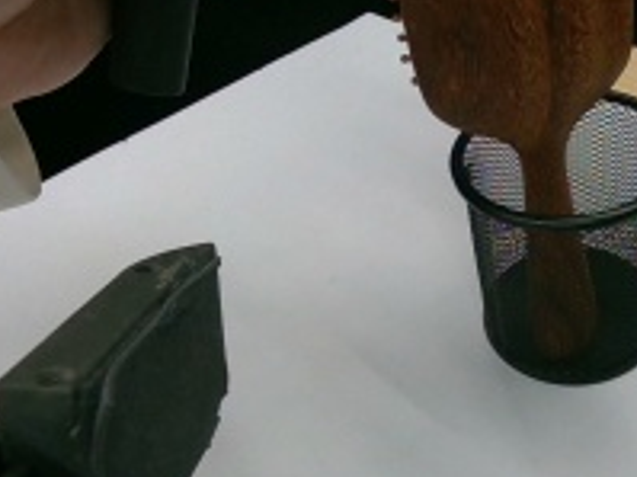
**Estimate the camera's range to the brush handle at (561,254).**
24.4cm

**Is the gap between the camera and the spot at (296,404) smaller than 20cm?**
no

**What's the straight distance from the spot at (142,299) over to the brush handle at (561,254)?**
19.7cm

